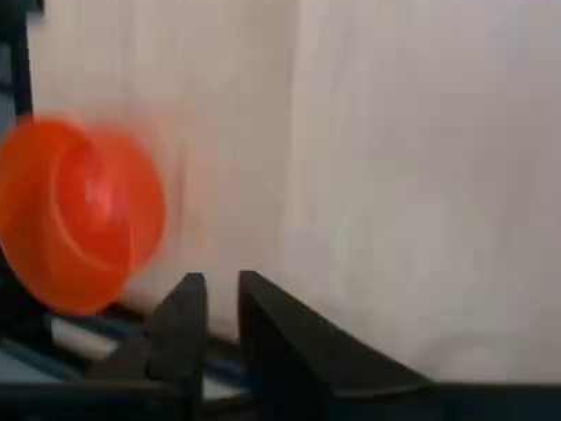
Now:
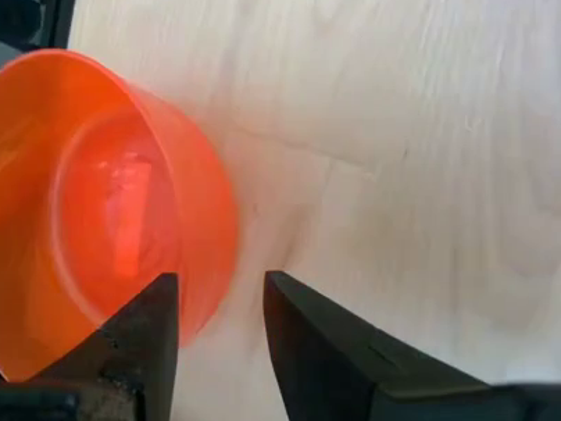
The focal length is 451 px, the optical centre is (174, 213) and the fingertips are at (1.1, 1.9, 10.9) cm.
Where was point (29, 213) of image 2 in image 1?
[36, 201]
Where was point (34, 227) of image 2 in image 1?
[40, 209]
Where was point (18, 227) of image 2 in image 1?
[31, 210]
